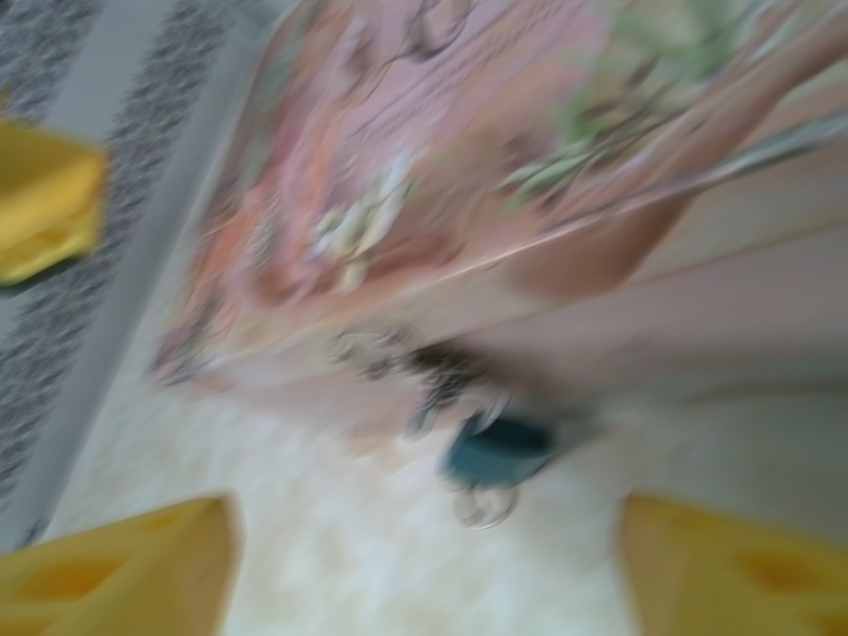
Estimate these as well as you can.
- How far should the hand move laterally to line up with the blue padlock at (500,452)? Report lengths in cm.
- 2.0 centimeters right
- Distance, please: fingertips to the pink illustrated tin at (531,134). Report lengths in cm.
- 6.8 centimeters
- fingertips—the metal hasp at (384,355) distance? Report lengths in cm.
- 3.7 centimeters
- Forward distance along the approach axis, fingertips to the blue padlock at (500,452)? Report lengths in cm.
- 4.2 centimeters
